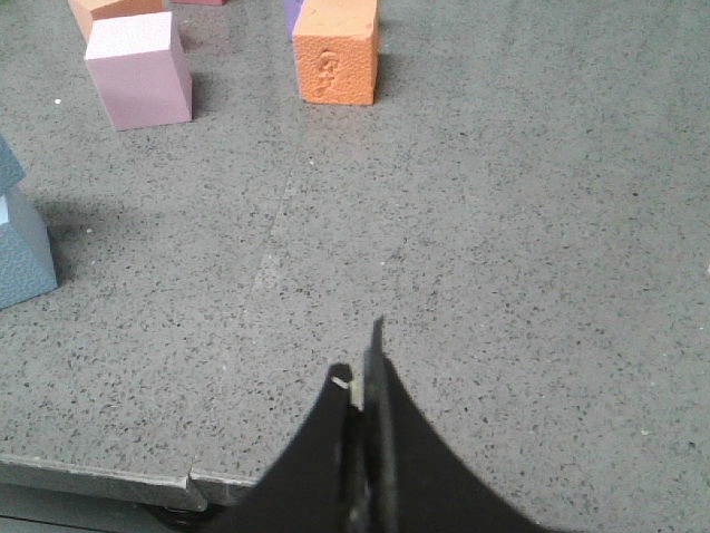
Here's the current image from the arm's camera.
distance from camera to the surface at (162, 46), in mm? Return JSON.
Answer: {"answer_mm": 396}
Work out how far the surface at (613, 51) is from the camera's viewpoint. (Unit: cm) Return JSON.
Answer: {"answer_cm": 48.5}
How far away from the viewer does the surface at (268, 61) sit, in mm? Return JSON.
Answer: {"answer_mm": 495}
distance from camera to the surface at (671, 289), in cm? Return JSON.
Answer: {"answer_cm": 32.0}
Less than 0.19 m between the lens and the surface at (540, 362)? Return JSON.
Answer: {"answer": false}
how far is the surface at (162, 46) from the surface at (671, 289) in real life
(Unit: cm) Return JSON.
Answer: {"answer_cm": 37.3}
